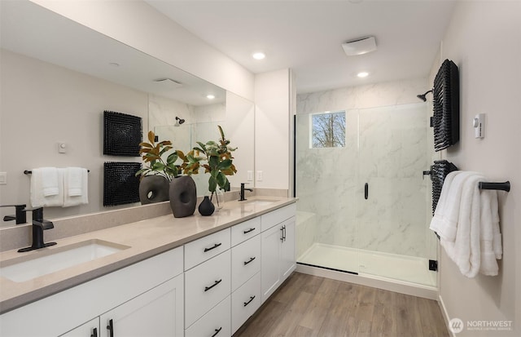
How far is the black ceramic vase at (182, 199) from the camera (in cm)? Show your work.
Opposite edges: (181, 175), (184, 217)
Actual size ≈ 31.2 cm
Apparent size = √((184 - 181)² + (217 - 175)²) = 42 px
Focal length ≈ 250 px
Depth = focal length · actual size / apparent size = 250 · 31.2 / 42 = 185.7 cm
